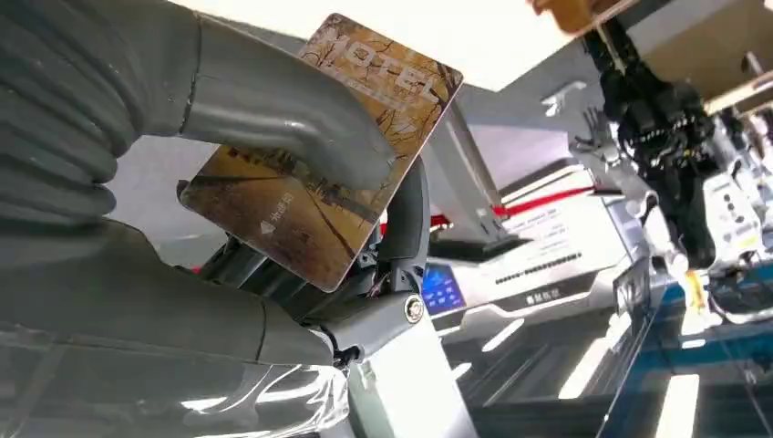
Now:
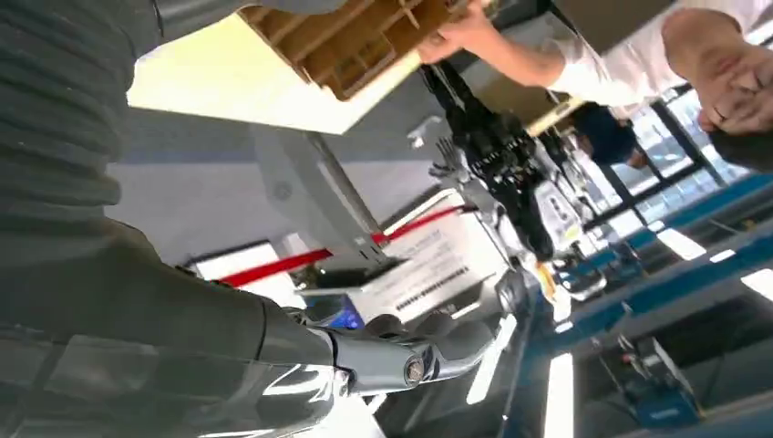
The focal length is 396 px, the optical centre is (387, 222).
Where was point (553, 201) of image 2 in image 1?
[727, 198]
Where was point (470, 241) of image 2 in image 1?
[592, 226]
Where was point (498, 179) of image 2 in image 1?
[655, 162]
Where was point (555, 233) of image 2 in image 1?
[722, 237]
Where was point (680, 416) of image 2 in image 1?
out of view
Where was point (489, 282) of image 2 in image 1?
[605, 273]
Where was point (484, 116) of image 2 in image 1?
[650, 85]
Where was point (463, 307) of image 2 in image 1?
[569, 295]
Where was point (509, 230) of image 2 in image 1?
[658, 225]
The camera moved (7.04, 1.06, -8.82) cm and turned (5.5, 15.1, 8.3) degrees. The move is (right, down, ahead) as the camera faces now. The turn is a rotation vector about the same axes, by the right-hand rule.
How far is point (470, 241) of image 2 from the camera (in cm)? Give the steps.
Same point in image 1: (592, 226)
Lens distortion: small
Corrected for the turn = (592, 226) rotated by (-5.5, -15.1, -8.3) degrees = (475, 242)
Parallax in x = 475 - 470 = 5 px, too small to triangulate
Estimated depth ≈ 792.9 cm
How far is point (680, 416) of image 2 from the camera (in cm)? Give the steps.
Same point in image 1: out of view, so can't triangulate
Estimated depth ≈ 191.7 cm
